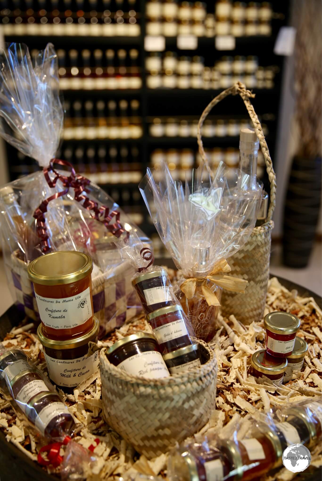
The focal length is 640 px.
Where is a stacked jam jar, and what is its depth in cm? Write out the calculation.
Position in the image: (65, 315)
Edges: (59, 251), (71, 390)
Span in pixels = sqrt((71 - 59)^2 + (390 - 251)^2) = 140 px
Physical span ≈ 17.9 cm
Depth = focal length * physical span / span in pixels = 640 * 17.9 / 140 = 81.8 cm
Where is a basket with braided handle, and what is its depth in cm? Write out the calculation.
Position in the image: (259, 237)
Edges: (239, 82), (253, 320)
Span in pixels = sqrt((253 - 239)^2 + (320 - 82)^2) = 238 px
Physical span ≈ 35.7 cm
Depth = focal length * physical span / span in pixels = 640 * 35.7 / 238 = 96.0 cm
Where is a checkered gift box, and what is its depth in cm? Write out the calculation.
Position in the image: (103, 292)
Edges: (10, 282), (138, 302)
Span in pixels = sqrt((138 - 10)^2 + (302 - 282)^2) = 130 px
Physical span ≈ 19.5 cm
Depth = focal length * physical span / span in pixels = 640 * 19.5 / 130 = 96.0 cm
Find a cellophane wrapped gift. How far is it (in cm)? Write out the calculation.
Position in the image: (203, 233)
Edges: (200, 167), (207, 340)
Span in pixels = sqrt((207 - 200)^2 + (340 - 167)^2) = 173 px
Physical span ≈ 24.1 cm
Depth = focal length * physical span / span in pixels = 640 * 24.1 / 173 = 89.2 cm
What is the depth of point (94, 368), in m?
0.88
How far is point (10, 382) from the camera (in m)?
0.82
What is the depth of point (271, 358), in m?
0.87
